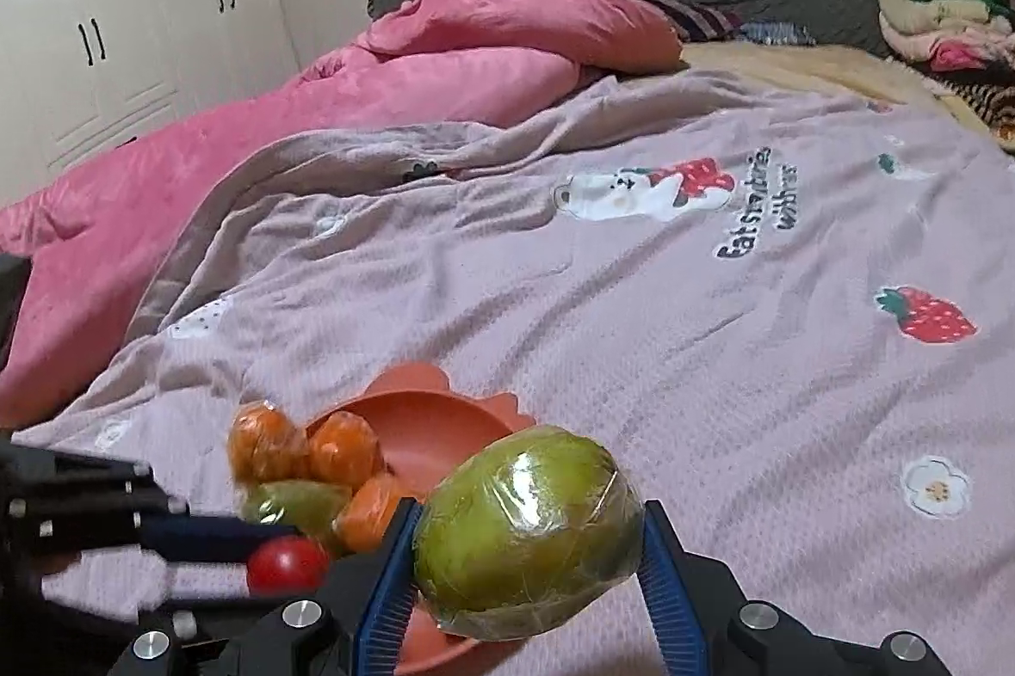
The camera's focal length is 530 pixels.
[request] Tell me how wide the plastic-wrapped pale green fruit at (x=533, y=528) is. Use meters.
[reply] Roughly 0.046 m.
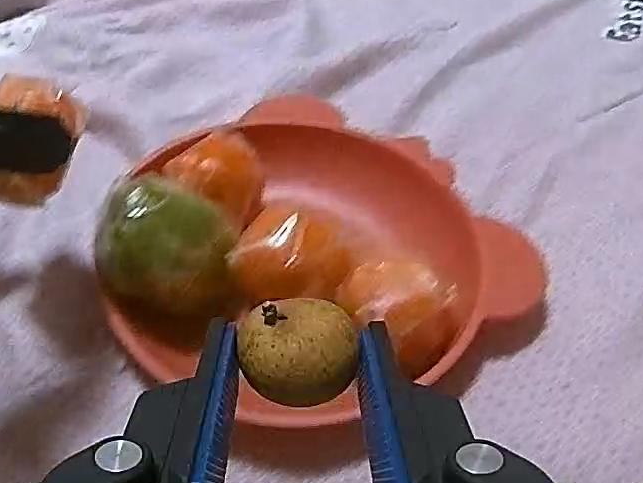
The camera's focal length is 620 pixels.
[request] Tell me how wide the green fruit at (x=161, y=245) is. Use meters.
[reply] Roughly 0.045 m.
